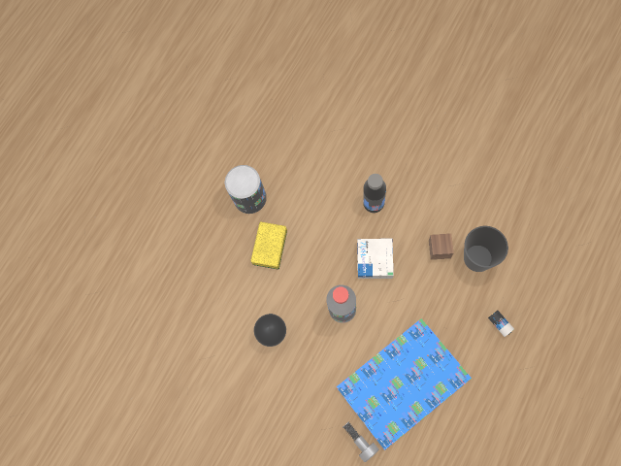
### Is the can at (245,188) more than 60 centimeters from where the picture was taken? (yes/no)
yes

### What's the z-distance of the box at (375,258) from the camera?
138 centimeters

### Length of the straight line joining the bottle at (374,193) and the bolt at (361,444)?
49 centimeters

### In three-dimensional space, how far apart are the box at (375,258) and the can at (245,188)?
31 centimeters

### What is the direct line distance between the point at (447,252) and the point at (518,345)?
23 centimeters

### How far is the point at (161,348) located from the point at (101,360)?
13 centimeters

